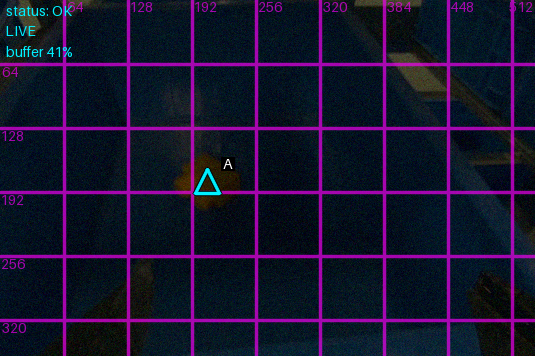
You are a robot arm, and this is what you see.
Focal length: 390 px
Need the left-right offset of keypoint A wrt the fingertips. Left 3.3 inches
